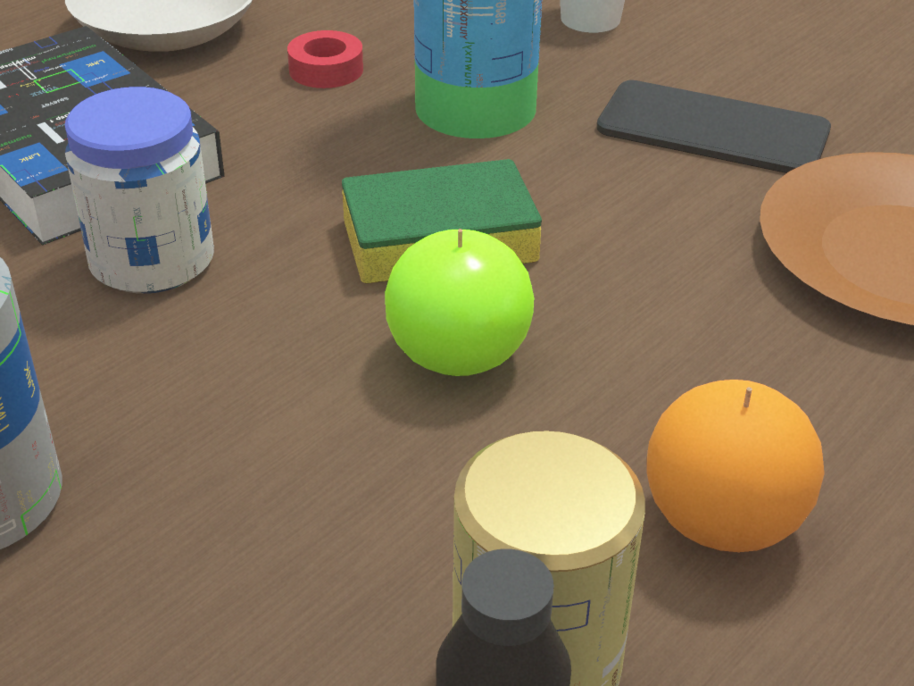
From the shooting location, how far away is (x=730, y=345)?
75.0cm

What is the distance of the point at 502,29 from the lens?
87.4cm

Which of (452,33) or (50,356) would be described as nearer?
(50,356)

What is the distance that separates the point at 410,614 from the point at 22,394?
0.201 m

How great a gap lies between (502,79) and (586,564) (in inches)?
19.29

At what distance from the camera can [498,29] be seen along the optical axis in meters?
0.873

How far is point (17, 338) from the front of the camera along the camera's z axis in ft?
1.908

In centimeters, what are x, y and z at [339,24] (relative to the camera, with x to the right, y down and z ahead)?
(-9.5, -25.6, 105.8)

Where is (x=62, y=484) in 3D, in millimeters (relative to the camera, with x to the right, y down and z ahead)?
(-198, 71, 660)

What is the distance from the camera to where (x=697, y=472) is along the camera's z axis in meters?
0.588

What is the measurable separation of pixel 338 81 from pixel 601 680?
56.9cm

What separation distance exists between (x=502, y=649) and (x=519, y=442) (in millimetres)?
116

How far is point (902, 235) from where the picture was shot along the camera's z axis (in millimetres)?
829

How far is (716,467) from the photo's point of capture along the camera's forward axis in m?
0.584

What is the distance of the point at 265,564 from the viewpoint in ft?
2.037

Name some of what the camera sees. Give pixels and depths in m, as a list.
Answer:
- can (563, 527): 0.493 m
- phone (714, 126): 0.923 m

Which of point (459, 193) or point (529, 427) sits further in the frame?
point (459, 193)

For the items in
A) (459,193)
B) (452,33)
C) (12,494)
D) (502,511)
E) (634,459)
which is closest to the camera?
(502,511)
